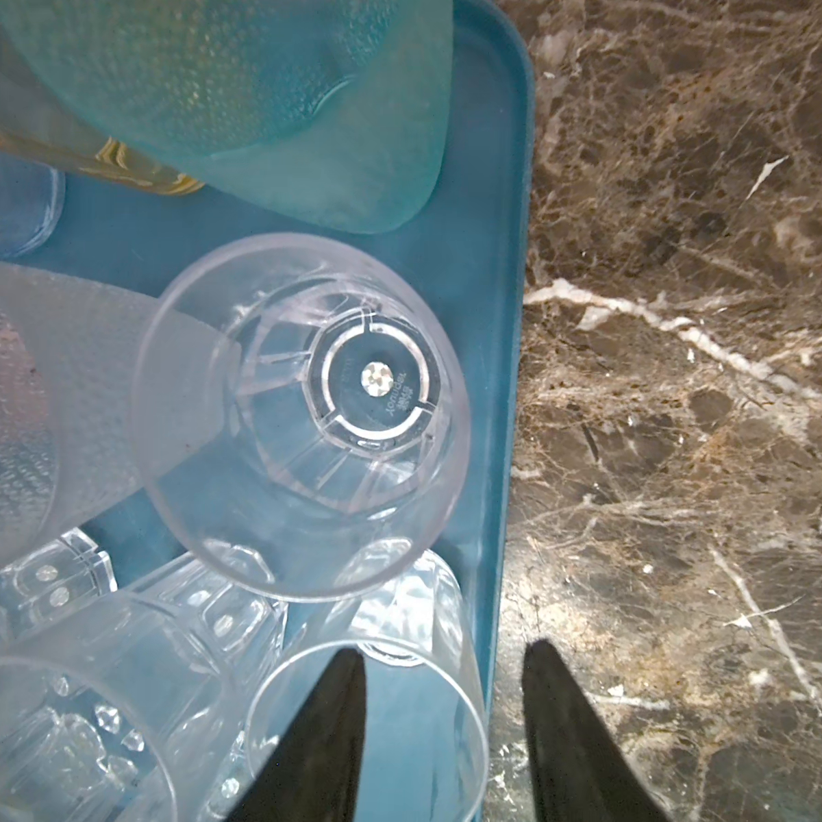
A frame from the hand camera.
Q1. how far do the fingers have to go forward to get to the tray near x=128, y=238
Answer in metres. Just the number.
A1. 0.150

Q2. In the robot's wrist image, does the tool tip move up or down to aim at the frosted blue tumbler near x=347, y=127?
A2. up

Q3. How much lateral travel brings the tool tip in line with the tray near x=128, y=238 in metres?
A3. 0.136 to the left

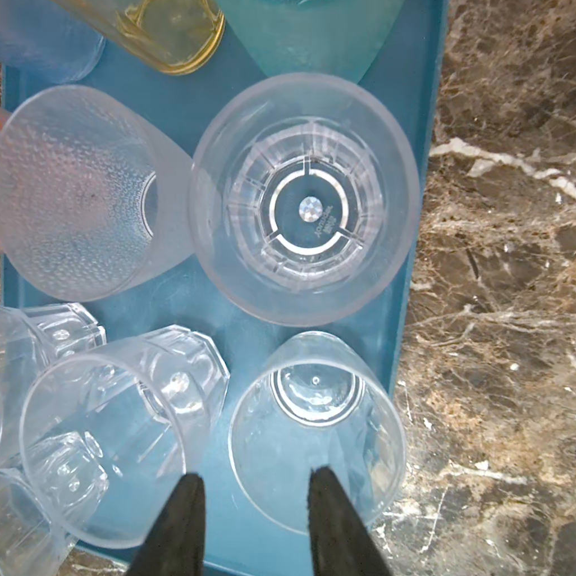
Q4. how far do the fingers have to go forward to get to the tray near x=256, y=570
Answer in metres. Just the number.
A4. 0.085

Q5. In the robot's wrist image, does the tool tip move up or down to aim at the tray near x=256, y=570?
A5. down

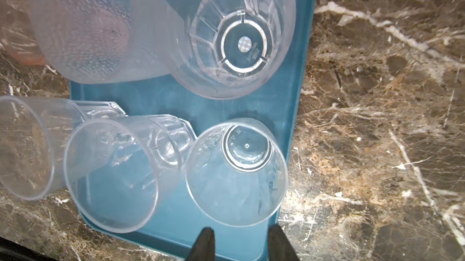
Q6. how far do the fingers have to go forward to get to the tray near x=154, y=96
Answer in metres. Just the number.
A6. 0.158

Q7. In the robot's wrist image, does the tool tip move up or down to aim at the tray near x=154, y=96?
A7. up

